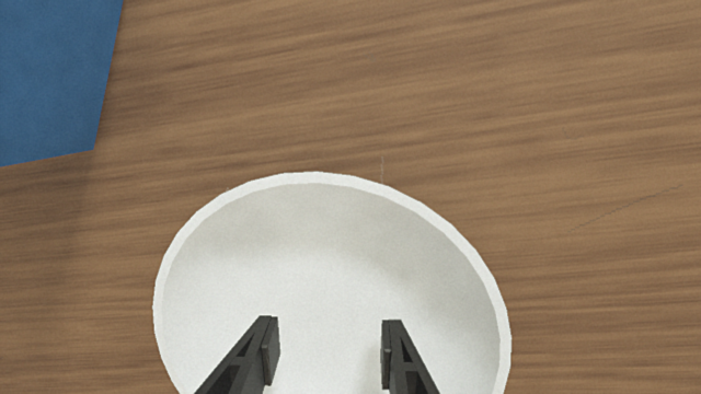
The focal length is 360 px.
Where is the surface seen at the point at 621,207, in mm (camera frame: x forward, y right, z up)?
(115, 86, -3)

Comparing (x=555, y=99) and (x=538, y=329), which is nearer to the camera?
(x=555, y=99)

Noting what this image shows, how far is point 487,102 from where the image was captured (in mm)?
112

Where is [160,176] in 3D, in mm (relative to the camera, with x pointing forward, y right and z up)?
(134, -70, 7)

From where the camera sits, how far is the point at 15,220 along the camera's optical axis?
0.148 metres

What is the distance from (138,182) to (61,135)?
27 millimetres

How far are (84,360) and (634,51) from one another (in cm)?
24.0

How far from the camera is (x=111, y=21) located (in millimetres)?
117

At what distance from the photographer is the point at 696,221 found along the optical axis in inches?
4.45

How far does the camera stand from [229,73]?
0.394 feet

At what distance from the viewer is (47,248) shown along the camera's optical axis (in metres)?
0.150

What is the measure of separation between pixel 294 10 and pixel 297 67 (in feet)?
0.054

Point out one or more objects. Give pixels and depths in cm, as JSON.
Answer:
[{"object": "bowl", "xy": [329, 288], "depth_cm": 13.3}]

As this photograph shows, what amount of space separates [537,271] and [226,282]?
4.33 inches

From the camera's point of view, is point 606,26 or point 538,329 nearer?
point 606,26

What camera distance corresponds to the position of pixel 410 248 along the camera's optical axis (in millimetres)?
120

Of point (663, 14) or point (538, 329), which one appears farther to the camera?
point (538, 329)

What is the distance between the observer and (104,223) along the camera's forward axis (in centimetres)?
14.3
